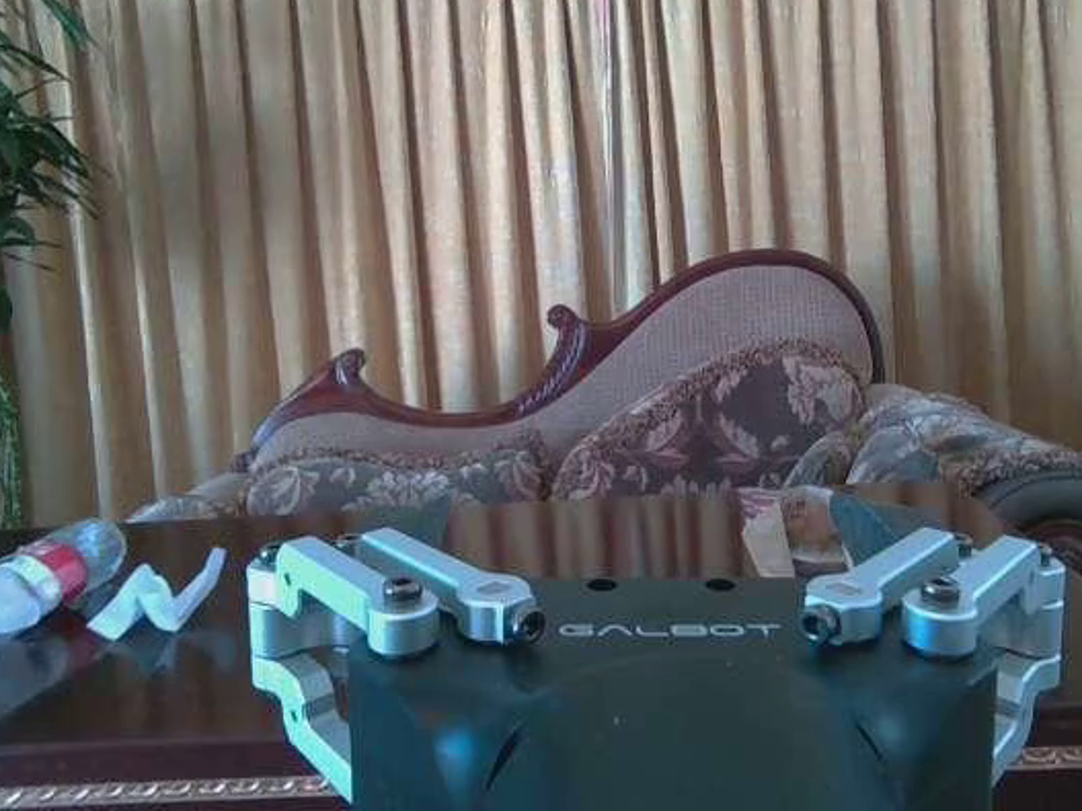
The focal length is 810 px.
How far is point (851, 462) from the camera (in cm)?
143.5
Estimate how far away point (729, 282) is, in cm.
205.0
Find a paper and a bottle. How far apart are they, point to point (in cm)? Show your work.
Paper: pixel (144, 594), depth ≈ 63.4 cm
Bottle: pixel (7, 596), depth ≈ 62.8 cm
Offset in the image plane ≈ 10.6 cm
Depth offset = 63.4 − 62.8 = 0.6 cm
Distance = √(offset in the image plane² + depth offset²) = √(10.6² + 0.6²) = 10.6 cm
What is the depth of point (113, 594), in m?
0.693
